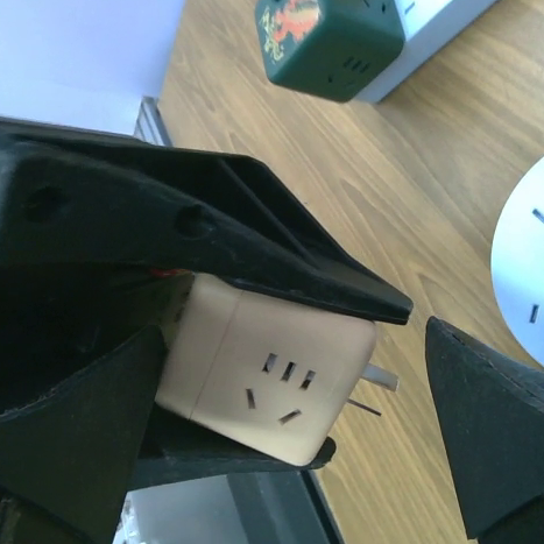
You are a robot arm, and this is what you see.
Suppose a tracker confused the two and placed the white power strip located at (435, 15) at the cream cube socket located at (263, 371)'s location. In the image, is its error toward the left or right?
Left.

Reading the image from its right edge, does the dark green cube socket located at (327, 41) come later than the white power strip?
Yes.

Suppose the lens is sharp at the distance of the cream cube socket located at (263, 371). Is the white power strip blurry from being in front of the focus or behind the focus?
Behind the focus.

